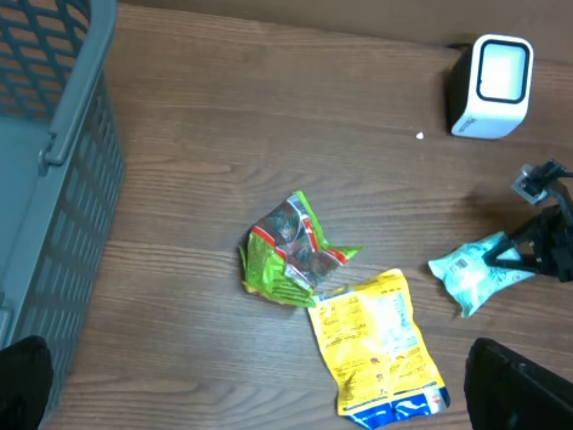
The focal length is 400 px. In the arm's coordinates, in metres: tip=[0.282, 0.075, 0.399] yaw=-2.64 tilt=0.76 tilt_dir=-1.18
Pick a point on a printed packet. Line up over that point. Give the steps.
Printed packet: at (379, 362)
Spot straight below the gripper: (216, 345)
Offset right in the picture ≈ 0.197 m
Offset up in the picture ≈ -0.018 m
Picture right, in the arm's axes = (cos(yaw), sin(yaw)) = (cos(-2.64), sin(-2.64)) = (-0.877, -0.481)
Picture up, in the arm's axes = (-sin(yaw), cos(yaw)) = (0.481, -0.877)
Move = offset right × picture right + offset up × picture up = 0.197 × (-0.877, -0.481) + (-0.018) × (0.481, -0.877) = (-0.181, -0.079) m
Goal = tip + move = (0.282, 0.075) + (-0.181, -0.079) = (0.101, -0.004) m
Length of the move = √((-0.181)² + (-0.079)²) = 0.197 m
Lined up before the move (within 0.02 m)? 0.197 ≥ 0.02, so no
